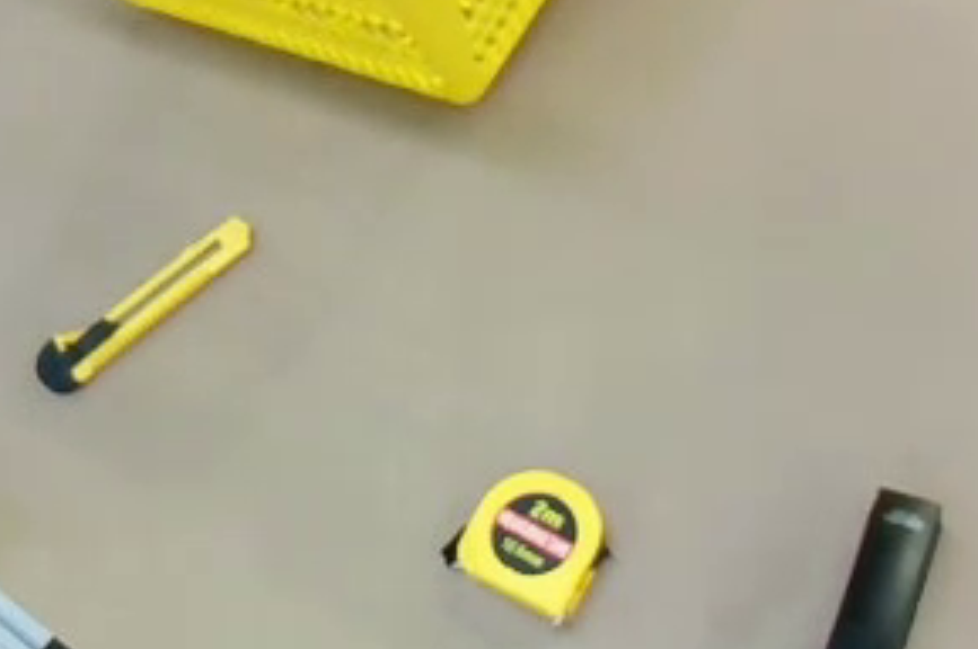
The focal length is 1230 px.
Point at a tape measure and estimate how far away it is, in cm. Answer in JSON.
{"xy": [536, 542], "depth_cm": 53.4}
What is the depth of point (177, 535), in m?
0.622
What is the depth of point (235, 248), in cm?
66.7
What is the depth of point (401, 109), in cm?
67.5
